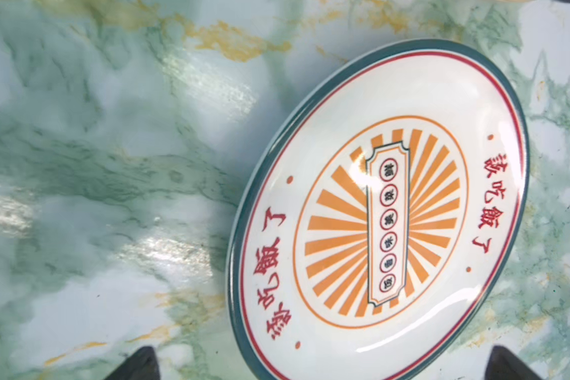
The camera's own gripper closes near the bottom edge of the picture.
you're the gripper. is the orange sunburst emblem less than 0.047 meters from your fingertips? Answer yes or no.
No
